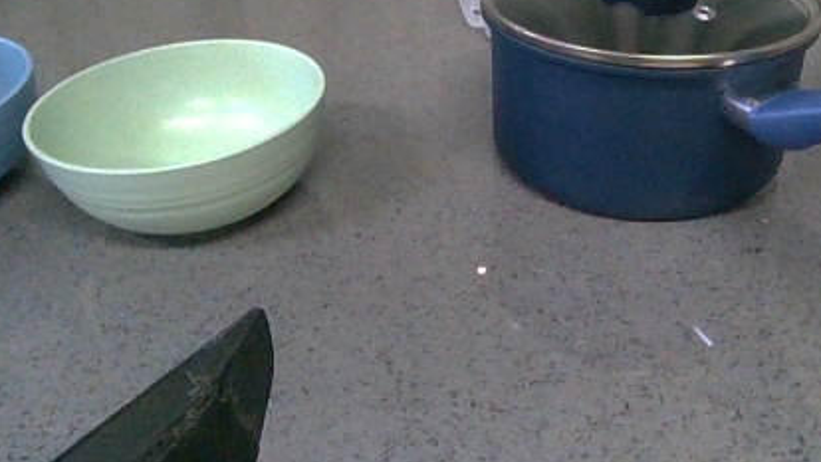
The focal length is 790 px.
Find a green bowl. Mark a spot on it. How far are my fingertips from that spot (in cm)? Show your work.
Where the fingertips would meet: pixel (580, 331), depth ≈ 10.0 cm
Green bowl: pixel (167, 139), depth ≈ 43.0 cm
Ahead = object depth - fingertip depth = 43.0 - 10.0 = 33.0 cm
Right of the fingertips ≈ -19.9 cm
Down from the fingertips ≈ -3.0 cm
Straight-line distance = √(ahead² + right² + down²) = √(33.0² + (-19.9)² + (-3.0)²) = 38.7 cm
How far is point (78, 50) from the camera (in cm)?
57.2
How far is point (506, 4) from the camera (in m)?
0.39
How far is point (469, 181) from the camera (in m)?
0.42
